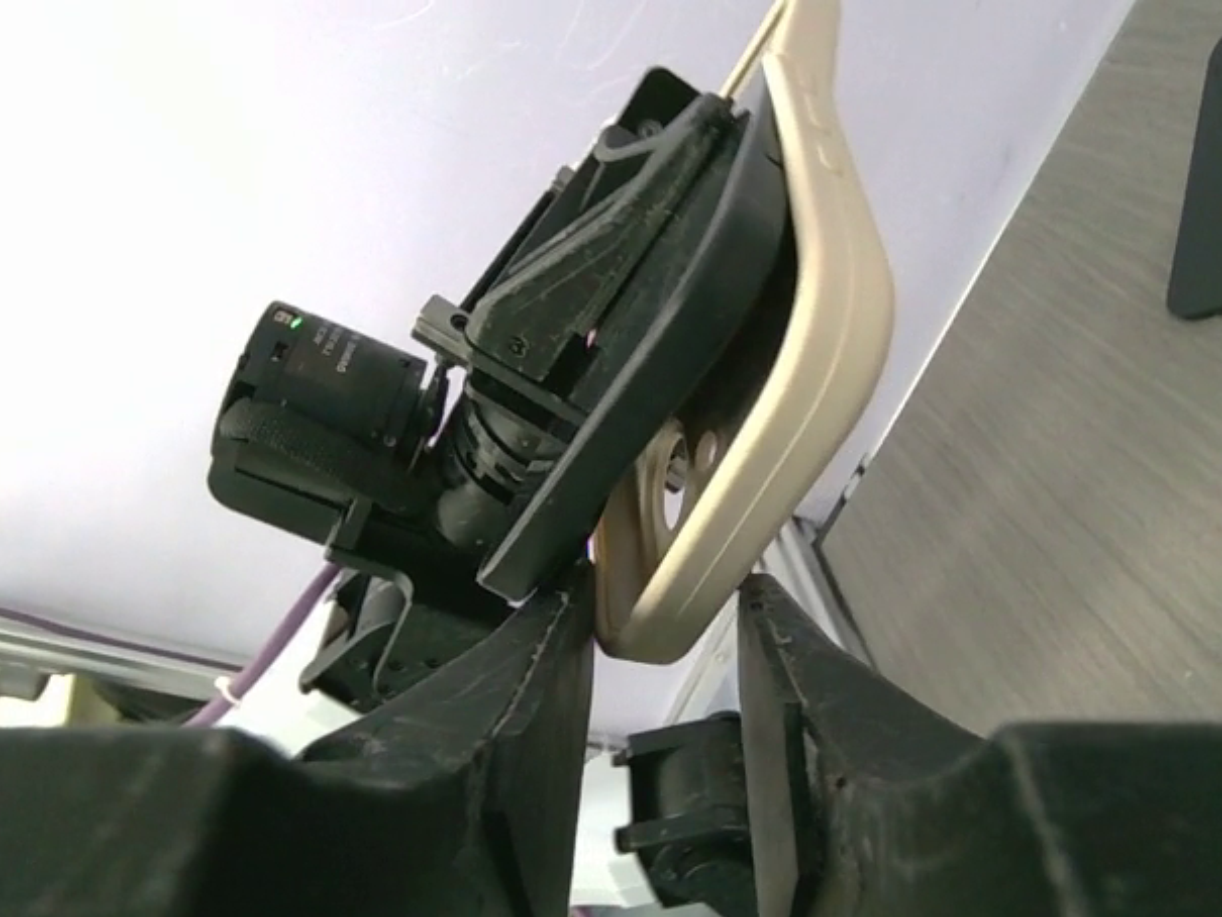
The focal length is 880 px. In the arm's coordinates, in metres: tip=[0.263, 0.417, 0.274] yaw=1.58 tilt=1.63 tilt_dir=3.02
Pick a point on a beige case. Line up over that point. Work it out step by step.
Beige case: at (669, 570)
Where the gripper would land: right of the picture
Error right in the picture ~ 0.022 m, after correcting for the viewing angle (in raw pixels, the point is left of the landing spot)
Error up in the picture ~ -0.018 m
Picture right, in the arm's axes = (cos(yaw), sin(yaw)) = (cos(1.58), sin(1.58)) = (-0.009, 1.000)
Picture up, in the arm's axes = (-sin(yaw), cos(yaw)) = (-1.000, -0.009)
Move = error right * picture right + error up * picture up = 0.022 * (-0.009, 1.000) + (-0.018) * (-1.000, -0.009) = (0.018, 0.022) m
Goal = tip + move = (0.263, 0.417) + (0.018, 0.022) = (0.281, 0.439) m
Distance to move = sqrt(0.018**2 + 0.022**2) = 0.028 m
Lined up before moving (within 0.02 m)? 0.028 >= 0.02, so no
